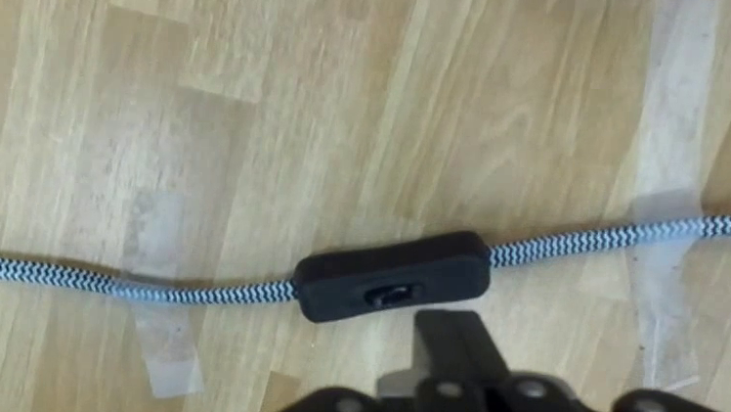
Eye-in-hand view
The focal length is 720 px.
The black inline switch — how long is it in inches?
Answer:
2.2
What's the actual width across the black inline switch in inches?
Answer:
0.7
